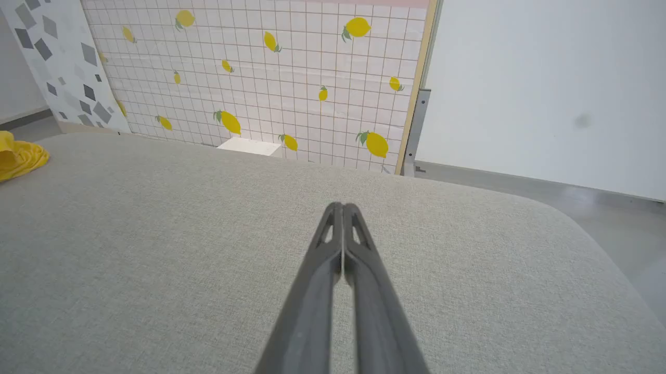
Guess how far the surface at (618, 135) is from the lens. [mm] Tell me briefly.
860 millimeters or so.

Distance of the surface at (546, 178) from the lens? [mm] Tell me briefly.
The surface at (546, 178) sits about 1006 millimeters away.

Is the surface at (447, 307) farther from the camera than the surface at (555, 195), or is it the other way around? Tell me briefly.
It would be the surface at (555, 195).

